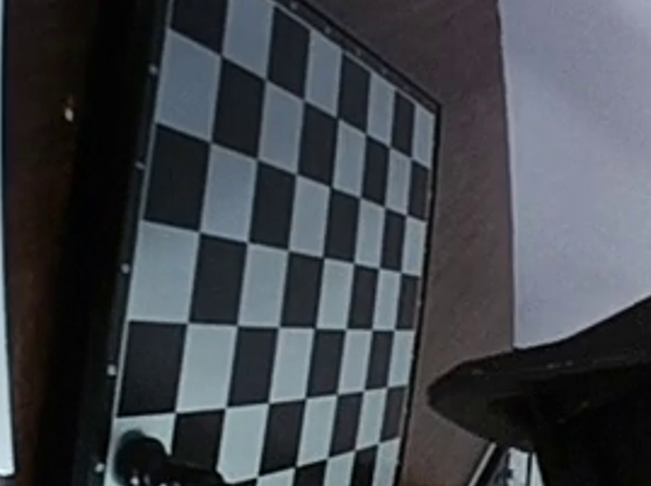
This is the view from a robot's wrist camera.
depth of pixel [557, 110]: 73.6 cm
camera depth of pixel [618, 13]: 68.1 cm
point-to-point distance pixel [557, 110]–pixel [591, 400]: 54.6 cm
